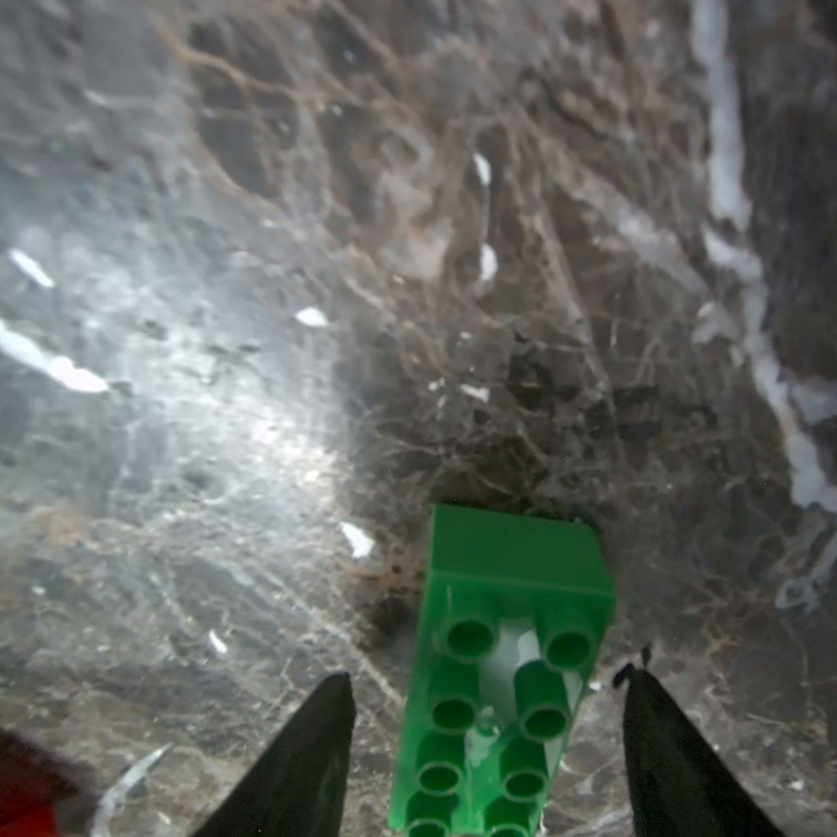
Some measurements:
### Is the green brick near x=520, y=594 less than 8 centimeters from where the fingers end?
Yes.

